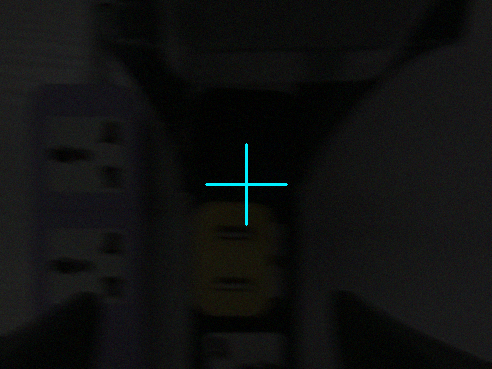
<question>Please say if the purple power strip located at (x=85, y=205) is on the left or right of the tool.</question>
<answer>My answer: left.</answer>
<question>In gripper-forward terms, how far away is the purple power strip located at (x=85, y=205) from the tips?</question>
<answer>The purple power strip located at (x=85, y=205): 6.2cm.</answer>
